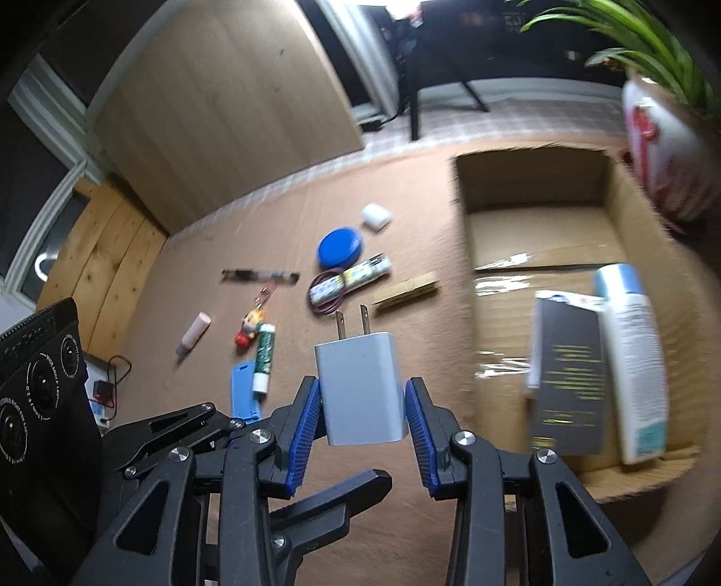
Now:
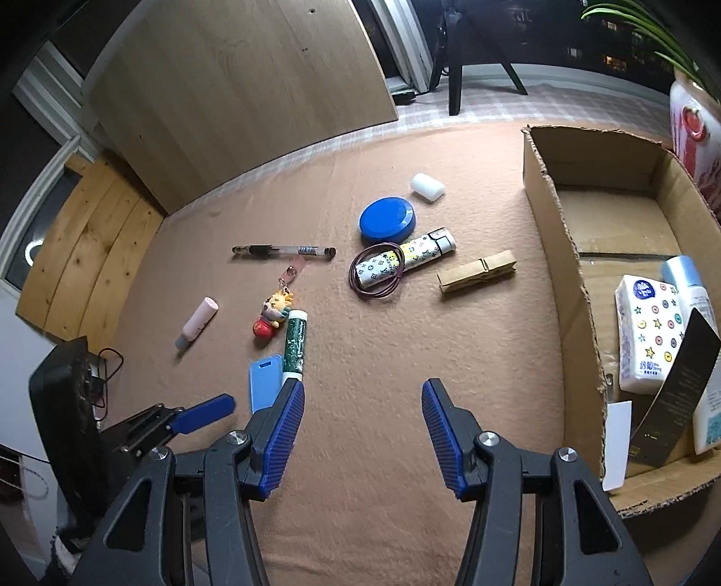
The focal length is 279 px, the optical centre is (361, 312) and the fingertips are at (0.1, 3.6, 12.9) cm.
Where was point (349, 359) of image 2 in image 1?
[304, 364]
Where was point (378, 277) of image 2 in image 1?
[326, 298]
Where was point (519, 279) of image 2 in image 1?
[443, 296]
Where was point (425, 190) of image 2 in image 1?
[372, 220]
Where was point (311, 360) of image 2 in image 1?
[277, 364]
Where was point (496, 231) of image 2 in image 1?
[429, 253]
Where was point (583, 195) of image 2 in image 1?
[522, 212]
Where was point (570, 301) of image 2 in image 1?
[474, 316]
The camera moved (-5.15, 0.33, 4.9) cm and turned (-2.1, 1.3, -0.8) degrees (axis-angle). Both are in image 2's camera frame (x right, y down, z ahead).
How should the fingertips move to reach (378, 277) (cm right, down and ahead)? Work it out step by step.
In image 1: (326, 298)
Lens distortion: small
Without the rotation = (326, 298) rotated by (2.1, -1.3, 0.8) degrees = (320, 287)
Parallax in x = 320 - 378 = -58 px
Pixels from centre = 320 - 361 = -41 px
Depth = (focal length * move right - pixels from centre * move ahead) / parallax = (279 * (-5.15) - (-41) * 4.9) / (-58) = (-1436.85 - (-200.9)) / (-58) = -1235.95 / (-58) = 21.3 cm
Right of the camera = (x - centre x) * depth / focal length = (378 - 361) * 21.3 / 279 = 1.3 cm
Down from the camera = (y - centre y) * depth / focal length = (277 - 312) * 21.3 / 279 = -2.7 cm
Offset = (right, down, depth) - fingertips = (1.3, -2.7, 21.3) - (0.1, 3.6, 12.9) = (1.2, -6.3, 8.4) cm
Between the fingers? no
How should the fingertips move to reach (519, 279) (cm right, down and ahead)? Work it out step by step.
In image 1: (443, 296)
Lens distortion: too large to triangulate
Estimated depth ~ 18.0 cm
Right of the camera ~ 11.6 cm
Down from the camera ~ -2.5 cm
Offset = (right, down, depth) - fingertips = (11.6, -2.5, 18.0) - (0.1, 3.6, 12.9) = (11.5, -6.1, 5.1) cm
Between the fingers? no
